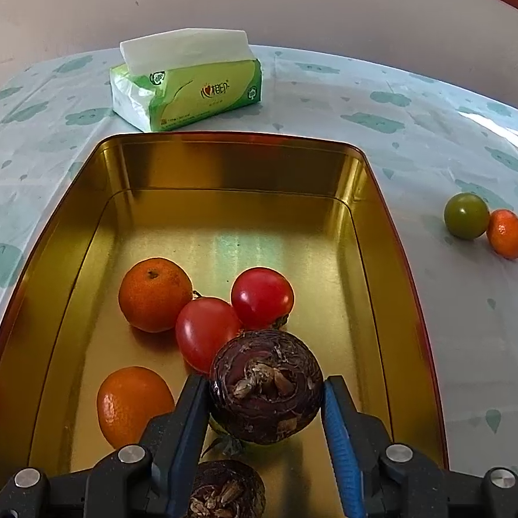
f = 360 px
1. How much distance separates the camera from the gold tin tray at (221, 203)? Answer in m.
0.244 meters.
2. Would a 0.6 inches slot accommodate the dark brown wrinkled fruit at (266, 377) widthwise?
No.
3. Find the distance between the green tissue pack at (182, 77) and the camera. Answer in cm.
27.3 centimeters.
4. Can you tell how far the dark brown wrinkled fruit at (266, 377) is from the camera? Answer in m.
0.105 meters.
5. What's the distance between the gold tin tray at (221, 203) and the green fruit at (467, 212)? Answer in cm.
17.9 centimeters.
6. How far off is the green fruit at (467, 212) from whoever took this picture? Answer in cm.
22.8 centimeters.
